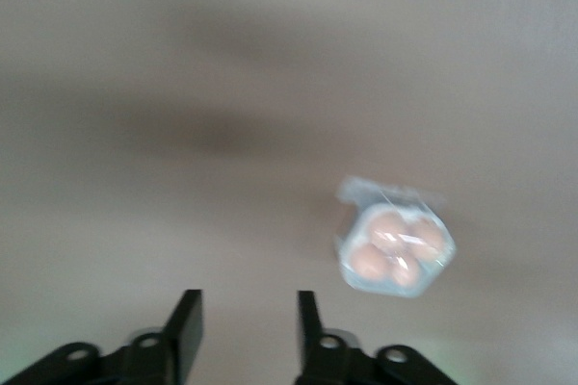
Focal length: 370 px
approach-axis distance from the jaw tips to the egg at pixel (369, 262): 9.4 in.
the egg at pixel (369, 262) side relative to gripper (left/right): Right.
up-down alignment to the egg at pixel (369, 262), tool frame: Down by 2.4 in.
